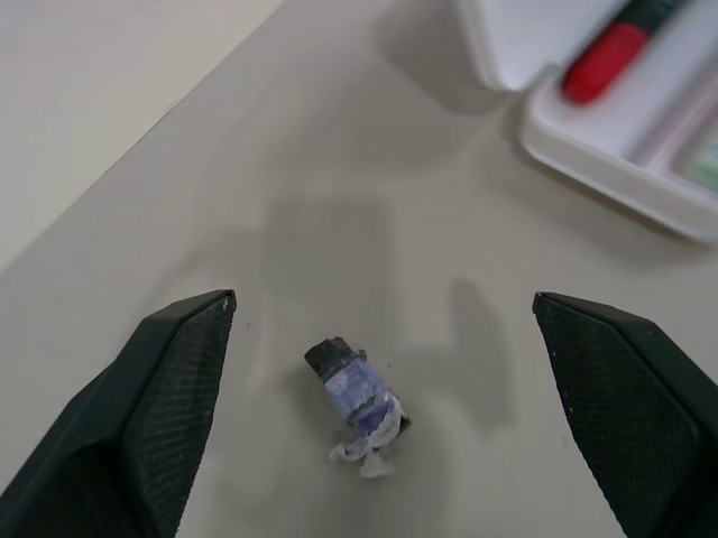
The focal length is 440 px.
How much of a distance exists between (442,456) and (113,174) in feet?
0.736

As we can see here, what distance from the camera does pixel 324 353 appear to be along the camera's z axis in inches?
6.19

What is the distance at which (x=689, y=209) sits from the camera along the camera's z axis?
15.4 centimetres

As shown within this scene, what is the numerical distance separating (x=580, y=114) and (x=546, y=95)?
1.6 cm

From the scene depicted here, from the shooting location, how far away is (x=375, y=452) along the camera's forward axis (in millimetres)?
143

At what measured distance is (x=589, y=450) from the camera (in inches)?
3.10

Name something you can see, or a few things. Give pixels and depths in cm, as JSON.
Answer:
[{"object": "bluish wrapper", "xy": [356, 404], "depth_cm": 14.6}]

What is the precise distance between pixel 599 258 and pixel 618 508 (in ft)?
0.341

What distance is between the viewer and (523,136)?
0.599ft

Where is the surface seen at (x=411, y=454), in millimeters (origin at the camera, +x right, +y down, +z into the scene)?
(17, 59, 141)

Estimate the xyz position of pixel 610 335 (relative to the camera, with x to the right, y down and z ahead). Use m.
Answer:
(0.043, 0.011, 0.075)

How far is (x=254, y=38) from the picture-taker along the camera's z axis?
0.879ft

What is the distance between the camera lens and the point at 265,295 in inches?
7.16

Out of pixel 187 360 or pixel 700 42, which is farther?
pixel 700 42

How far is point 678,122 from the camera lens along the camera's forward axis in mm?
164

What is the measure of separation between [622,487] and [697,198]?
128 millimetres

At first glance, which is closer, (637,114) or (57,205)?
(637,114)
